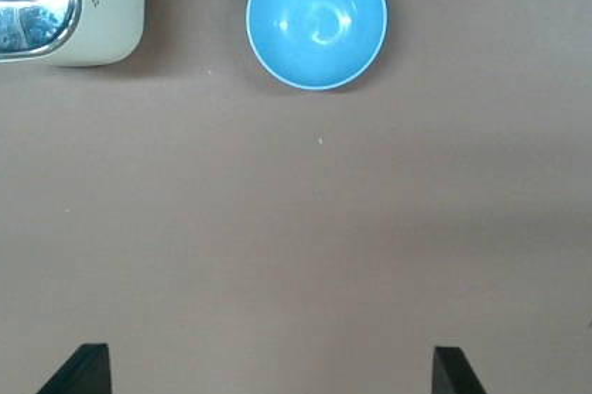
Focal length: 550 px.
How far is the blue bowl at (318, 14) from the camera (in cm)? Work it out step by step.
Actual size ~ 13.7 cm
Opposite edges: (246, 18), (386, 18)
Size in the image = 386 - 246 = 140 px
Depth = focal length * actual size / size in the image = 550 * 13.7 / 140 = 53.8 cm
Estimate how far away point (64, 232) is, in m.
0.622
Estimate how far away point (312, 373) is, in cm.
64.2
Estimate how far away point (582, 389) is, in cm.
63.5
